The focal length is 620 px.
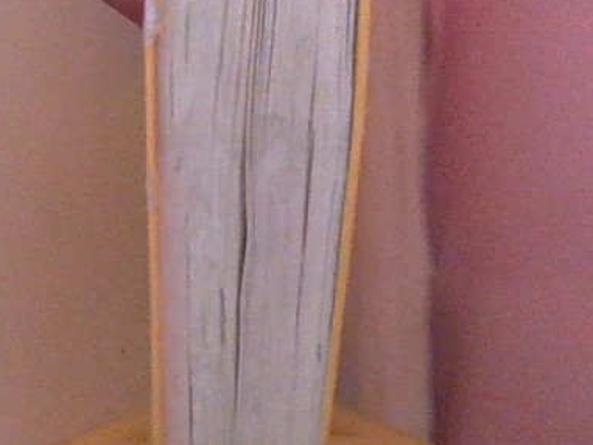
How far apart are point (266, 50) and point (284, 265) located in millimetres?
18

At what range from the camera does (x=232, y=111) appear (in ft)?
0.170

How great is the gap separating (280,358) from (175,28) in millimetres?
30

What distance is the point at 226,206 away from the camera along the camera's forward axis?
0.053 meters

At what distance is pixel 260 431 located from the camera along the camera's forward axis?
5.5 cm

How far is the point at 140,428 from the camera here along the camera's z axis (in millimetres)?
78

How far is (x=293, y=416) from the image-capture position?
55 millimetres

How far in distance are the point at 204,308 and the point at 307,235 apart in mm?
11

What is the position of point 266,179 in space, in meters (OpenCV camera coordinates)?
(-0.003, -0.004, 0.053)

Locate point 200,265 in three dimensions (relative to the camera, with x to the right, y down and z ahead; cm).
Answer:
(-0.9, 0.4, 5.4)

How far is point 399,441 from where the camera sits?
0.251 ft

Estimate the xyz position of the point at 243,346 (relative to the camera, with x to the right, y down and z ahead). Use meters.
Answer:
(-0.005, 0.011, 0.054)

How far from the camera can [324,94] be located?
5.3cm

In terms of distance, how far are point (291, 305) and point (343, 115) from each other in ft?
0.056

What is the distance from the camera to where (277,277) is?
5.4cm

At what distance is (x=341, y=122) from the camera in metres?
0.053
